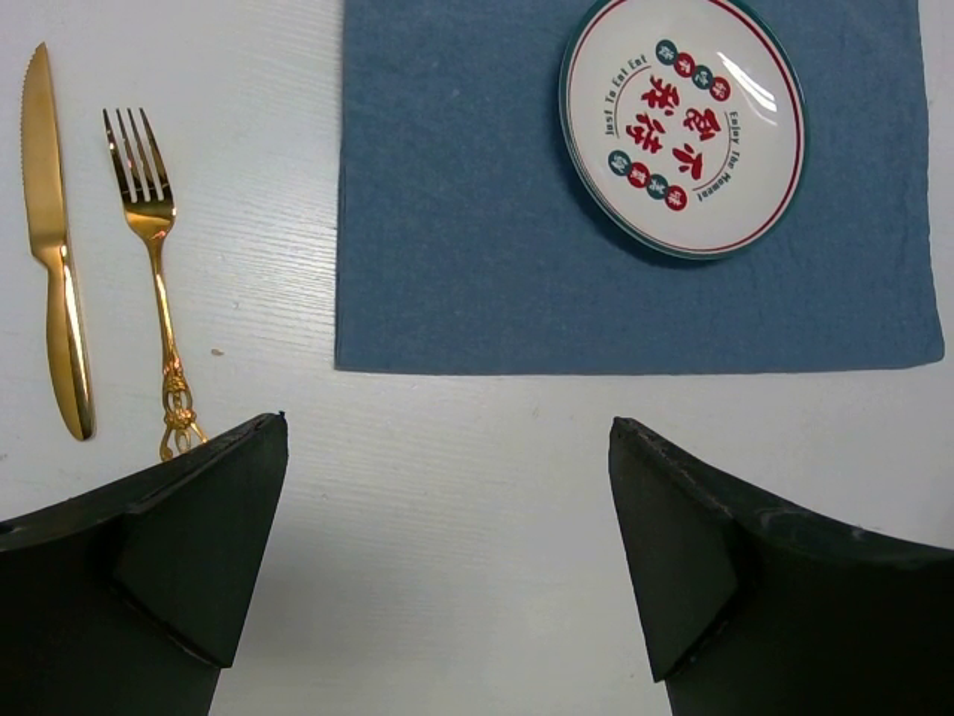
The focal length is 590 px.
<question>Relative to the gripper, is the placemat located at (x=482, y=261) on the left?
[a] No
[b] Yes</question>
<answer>[a] No</answer>
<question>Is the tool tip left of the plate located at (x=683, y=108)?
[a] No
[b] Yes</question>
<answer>[b] Yes</answer>
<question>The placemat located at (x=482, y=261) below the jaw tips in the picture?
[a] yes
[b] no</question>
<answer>[b] no</answer>
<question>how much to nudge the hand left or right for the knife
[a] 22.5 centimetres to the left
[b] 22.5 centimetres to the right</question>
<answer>[a] 22.5 centimetres to the left</answer>
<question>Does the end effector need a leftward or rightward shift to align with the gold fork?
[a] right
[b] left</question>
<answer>[b] left</answer>
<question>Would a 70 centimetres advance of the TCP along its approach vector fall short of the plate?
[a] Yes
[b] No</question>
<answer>[b] No</answer>
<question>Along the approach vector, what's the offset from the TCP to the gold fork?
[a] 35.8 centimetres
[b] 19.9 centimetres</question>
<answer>[b] 19.9 centimetres</answer>
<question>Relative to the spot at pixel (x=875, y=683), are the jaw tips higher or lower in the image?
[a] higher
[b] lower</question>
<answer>[a] higher</answer>
